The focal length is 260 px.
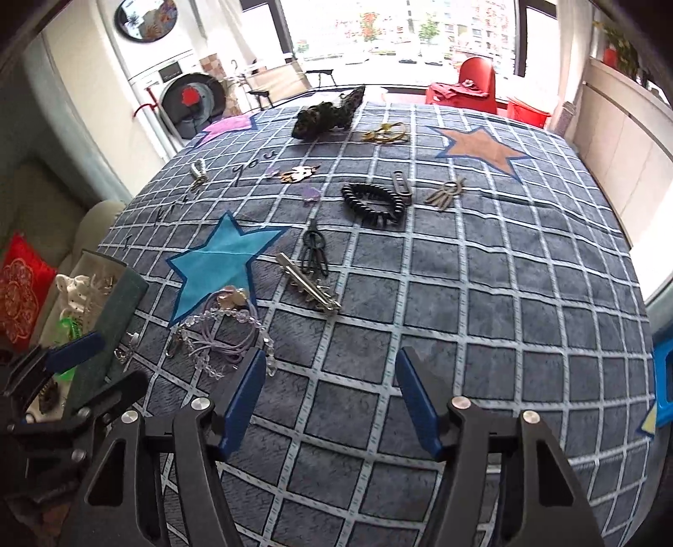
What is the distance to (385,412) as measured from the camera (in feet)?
0.43

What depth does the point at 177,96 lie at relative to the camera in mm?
1079

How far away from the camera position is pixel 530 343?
132 millimetres

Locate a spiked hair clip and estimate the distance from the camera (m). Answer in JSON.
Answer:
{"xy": [309, 288], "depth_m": 0.179}

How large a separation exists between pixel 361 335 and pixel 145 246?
28.6 cm

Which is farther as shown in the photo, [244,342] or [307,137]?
[307,137]

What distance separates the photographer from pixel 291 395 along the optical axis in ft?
0.48

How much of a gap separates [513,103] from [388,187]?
1.69 meters

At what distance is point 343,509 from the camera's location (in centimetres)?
10.4

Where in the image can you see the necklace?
[223,337]

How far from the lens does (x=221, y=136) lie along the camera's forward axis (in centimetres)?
42.4

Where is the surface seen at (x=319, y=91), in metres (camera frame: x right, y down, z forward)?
(-0.068, -1.308, 1.369)

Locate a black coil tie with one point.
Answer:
(372, 204)

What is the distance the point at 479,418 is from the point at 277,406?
117mm

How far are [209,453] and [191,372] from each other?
12.9cm

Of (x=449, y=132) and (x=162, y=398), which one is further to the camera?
(x=449, y=132)

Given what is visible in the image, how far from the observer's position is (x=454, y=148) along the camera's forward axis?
0.855ft

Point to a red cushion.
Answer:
(19, 290)

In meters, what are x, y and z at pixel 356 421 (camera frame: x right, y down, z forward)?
(0.015, 0.076, 0.132)

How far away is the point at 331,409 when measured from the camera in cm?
13.9

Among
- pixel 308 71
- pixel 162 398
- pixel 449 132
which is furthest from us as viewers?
pixel 308 71
